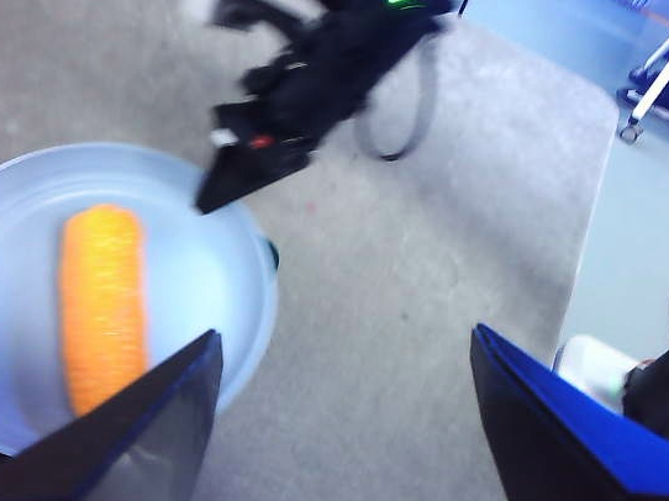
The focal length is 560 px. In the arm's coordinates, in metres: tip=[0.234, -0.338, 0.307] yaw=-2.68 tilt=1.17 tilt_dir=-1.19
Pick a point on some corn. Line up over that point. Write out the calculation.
Corn: pixel (103, 300)
Going straight down, the gripper lands: below the image
Error right in the image ≈ -0.107 m
Error up in the image ≈ 0.121 m
Image right, in the arm's axes = (cos(yaw), sin(yaw)) = (cos(-2.68), sin(-2.68)) = (-0.895, -0.445)
Image up, in the arm's axes = (-sin(yaw), cos(yaw)) = (0.445, -0.895)
Move = error right × image right + error up × image up = -0.107 × (-0.895, -0.445) + 0.121 × (0.445, -0.895) = (0.150, -0.061) m
Goal = tip + move = (0.234, -0.338) + (0.150, -0.061) = (0.384, -0.399) m
Length of the move = √(0.150² + (-0.061)²) = 0.162 m
Lined up already (within 0.02 m)? 0.162 ≥ 0.02, so no
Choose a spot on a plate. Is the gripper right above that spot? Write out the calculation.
Plate: pixel (205, 269)
Going straight down, the gripper lands: below the image
Error right in the image ≈ -0.060 m
Error up in the image ≈ 0.175 m
Image right, in the arm's axes = (cos(yaw), sin(yaw)) = (cos(-2.68), sin(-2.68)) = (-0.895, -0.445)
Image up, in the arm's axes = (-sin(yaw), cos(yaw)) = (0.445, -0.895)
Move = error right × image right + error up × image up = -0.060 × (-0.895, -0.445) + 0.175 × (0.445, -0.895) = (0.132, -0.130) m
Goal = tip + move = (0.234, -0.338) + (0.132, -0.130) = (0.366, -0.468) m
Length of the move = √(0.132² + (-0.130)²) = 0.185 m
Lined up (within 0.02 m)? 0.185 ≥ 0.02, so no
